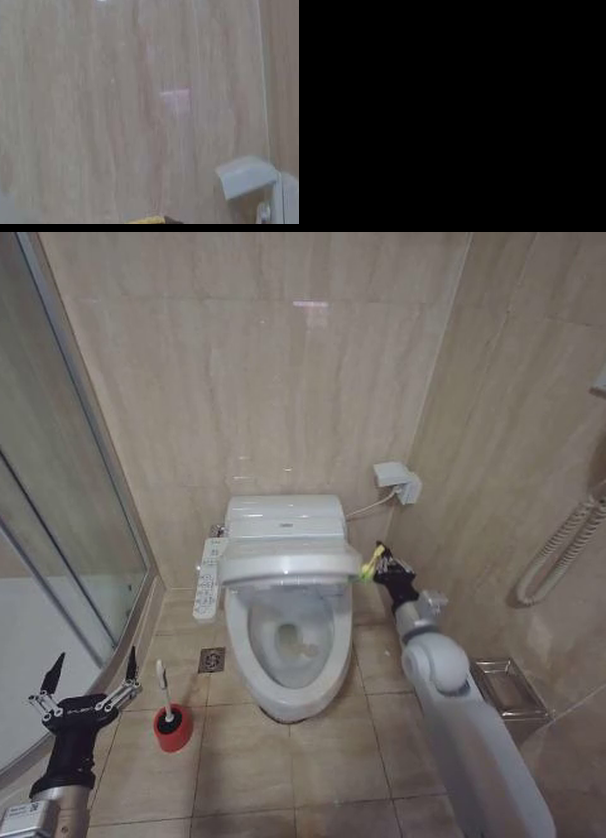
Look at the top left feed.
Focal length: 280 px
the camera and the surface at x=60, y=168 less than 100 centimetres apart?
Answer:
Yep
